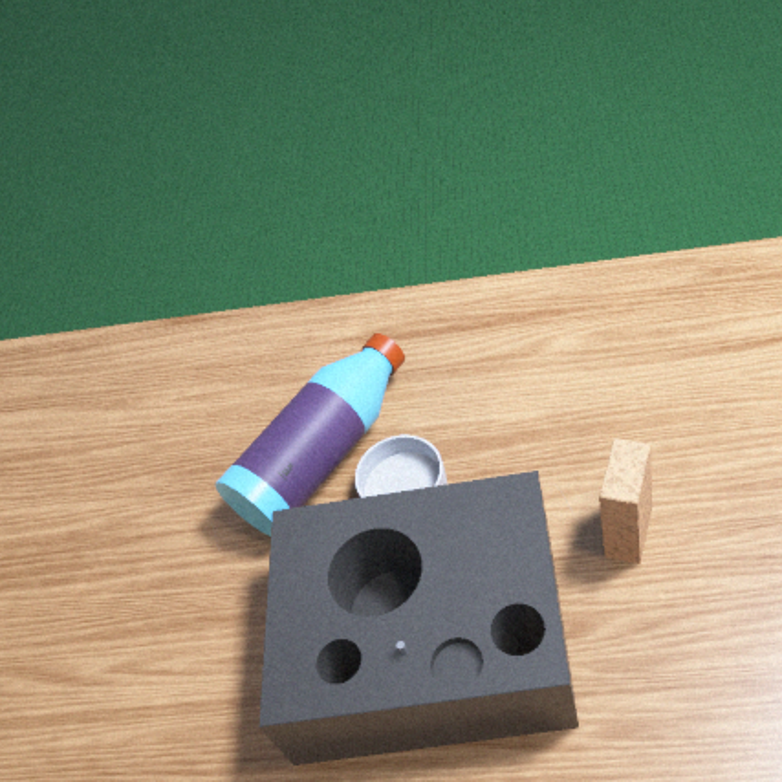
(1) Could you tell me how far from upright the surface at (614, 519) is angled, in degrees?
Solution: approx. 0 deg
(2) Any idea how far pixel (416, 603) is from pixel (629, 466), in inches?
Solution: approx. 5.6 inches
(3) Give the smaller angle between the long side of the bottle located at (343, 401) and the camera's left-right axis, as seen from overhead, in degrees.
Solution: approx. 52 deg
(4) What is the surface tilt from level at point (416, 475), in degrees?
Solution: approx. 0 deg
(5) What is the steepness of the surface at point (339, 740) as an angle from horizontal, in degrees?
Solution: approx. 90 deg
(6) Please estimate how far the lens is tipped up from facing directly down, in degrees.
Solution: approx. 40 deg
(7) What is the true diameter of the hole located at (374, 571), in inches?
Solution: approx. 2.2 inches
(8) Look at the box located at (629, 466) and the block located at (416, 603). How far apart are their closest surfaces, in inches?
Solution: approx. 1.2 inches
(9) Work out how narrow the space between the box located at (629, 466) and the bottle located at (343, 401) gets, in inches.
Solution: approx. 6.8 inches
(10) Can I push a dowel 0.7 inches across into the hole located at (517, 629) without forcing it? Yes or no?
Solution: yes
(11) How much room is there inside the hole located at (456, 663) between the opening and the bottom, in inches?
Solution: approx. 0.3 inches
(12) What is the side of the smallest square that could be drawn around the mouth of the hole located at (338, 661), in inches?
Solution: approx. 1.0 inches
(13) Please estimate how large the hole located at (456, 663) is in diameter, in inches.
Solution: approx. 1.1 inches
